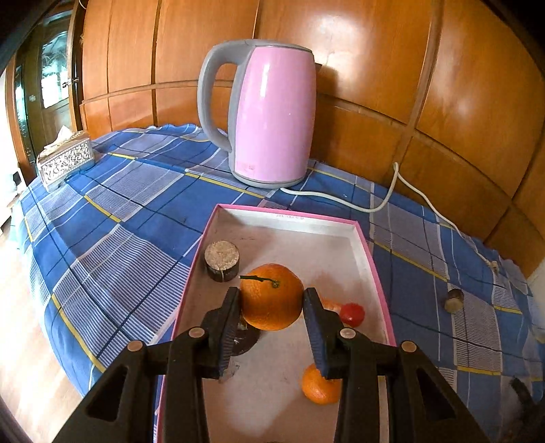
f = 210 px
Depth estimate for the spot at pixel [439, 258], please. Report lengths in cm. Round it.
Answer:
It's about 29 centimeters away.
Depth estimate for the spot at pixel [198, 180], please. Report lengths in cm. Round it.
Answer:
Estimated at 35 centimeters.
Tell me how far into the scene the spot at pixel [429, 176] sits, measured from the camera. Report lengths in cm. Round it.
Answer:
Roughly 37 centimeters.
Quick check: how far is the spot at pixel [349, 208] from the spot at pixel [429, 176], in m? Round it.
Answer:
I'd say 0.26 meters.
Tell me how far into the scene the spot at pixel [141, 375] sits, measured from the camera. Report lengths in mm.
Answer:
51 millimeters from the camera.
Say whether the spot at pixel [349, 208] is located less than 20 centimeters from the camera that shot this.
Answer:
no
